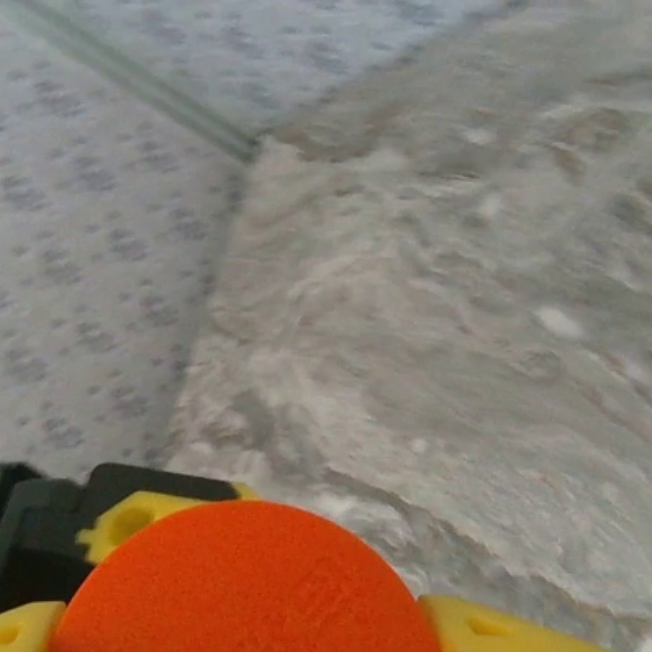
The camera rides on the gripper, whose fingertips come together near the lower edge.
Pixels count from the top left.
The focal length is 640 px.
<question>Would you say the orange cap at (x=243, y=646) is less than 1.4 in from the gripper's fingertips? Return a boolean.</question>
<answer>True</answer>
